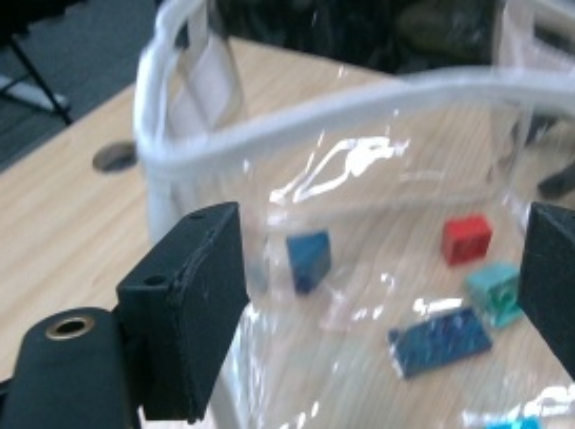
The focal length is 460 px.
Taking horizontal pixel position as a number rising toward the right, does the red brick at (466, 238) score lower than the blue brick at (310, 259)? no
If the arm slides the red brick at (466, 238) to the right in the image, does that move it toward or away from the blue brick at (310, 259)? away from
